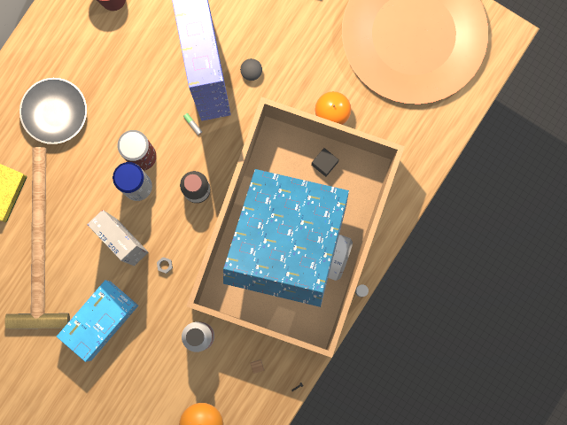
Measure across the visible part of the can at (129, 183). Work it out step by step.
Real size ≈ 5.1 cm
Edge pixels: (121, 192), (142, 171)
Apparent size = sqrt((142 - 121)^2 + (192 - 171)^2) = 30 px
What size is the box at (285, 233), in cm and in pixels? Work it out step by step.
Real size ≈ 21.2 cm
Edge pixels: (270, 294), (299, 179)
Apparent size = sqrt((299 - 270)^2 + (294 - 179)^2) = 119 px
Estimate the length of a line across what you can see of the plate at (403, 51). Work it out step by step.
Real size ≈ 25.4 cm
Edge pixels: (345, 51), (485, 51)
Apparent size = 485 - 345 = 140 px
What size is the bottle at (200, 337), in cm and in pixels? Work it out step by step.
Real size ≈ 5.5 cm
Edge pixels: (182, 337), (213, 337)
Apparent size = 213 - 182 = 31 px
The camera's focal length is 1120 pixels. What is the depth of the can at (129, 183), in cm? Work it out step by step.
Depth = focal length * real size / apparent size = 1120 * 5.1 / 30 = 190.4 cm
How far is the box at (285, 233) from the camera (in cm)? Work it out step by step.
Depth = focal length * real size / apparent size = 1120 * 21.2 / 119 = 199.5 cm
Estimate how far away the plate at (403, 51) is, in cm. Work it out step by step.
Depth = focal length * real size / apparent size = 1120 * 25.4 / 140 = 203.2 cm
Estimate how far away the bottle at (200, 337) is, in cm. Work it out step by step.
Depth = focal length * real size / apparent size = 1120 * 5.5 / 31 = 198.7 cm
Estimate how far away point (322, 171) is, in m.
1.998
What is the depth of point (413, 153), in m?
2.039
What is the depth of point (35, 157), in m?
2.010
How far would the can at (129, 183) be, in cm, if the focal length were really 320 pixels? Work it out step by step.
Depth = focal length * real size / apparent size = 320 * 5.1 / 30 = 54.4 cm
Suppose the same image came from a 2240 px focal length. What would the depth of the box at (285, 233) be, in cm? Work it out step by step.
Depth = focal length * real size / apparent size = 2240 * 21.2 / 119 = 399.1 cm
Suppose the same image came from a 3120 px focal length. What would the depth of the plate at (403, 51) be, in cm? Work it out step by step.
Depth = focal length * real size / apparent size = 3120 * 25.4 / 140 = 566.1 cm
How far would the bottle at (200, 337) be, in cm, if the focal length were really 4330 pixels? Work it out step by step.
Depth = focal length * real size / apparent size = 4330 * 5.5 / 31 = 768.2 cm
